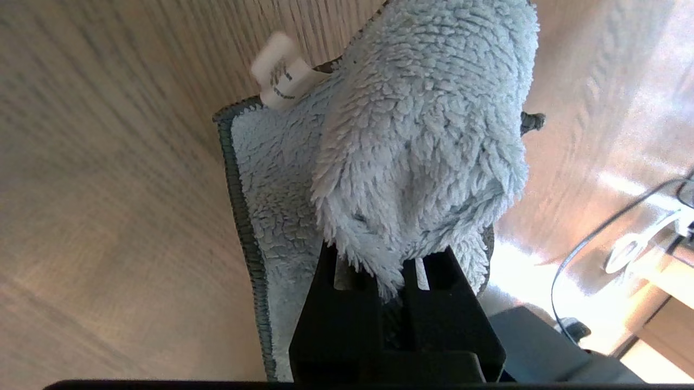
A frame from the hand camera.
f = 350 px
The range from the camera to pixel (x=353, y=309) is 8.2cm.
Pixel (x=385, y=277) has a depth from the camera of 9.2cm.
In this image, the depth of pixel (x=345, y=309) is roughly 8.2cm.
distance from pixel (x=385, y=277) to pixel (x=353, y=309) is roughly 1.4cm
